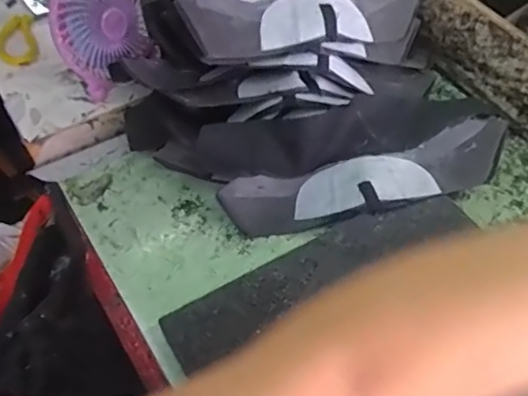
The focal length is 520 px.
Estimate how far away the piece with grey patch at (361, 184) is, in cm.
57.6
